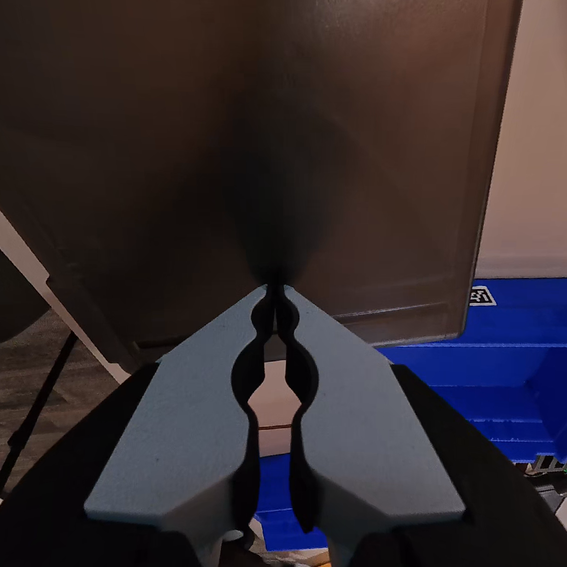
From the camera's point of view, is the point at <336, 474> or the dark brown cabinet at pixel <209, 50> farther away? The dark brown cabinet at pixel <209, 50>
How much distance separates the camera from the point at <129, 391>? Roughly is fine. 3 inches
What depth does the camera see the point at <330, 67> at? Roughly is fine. 4 inches
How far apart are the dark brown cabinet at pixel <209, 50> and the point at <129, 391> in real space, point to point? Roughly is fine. 3 inches
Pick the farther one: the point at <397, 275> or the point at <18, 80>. The point at <397, 275>
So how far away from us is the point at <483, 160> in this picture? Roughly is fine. 5 inches
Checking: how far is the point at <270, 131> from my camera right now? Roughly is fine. 5 inches
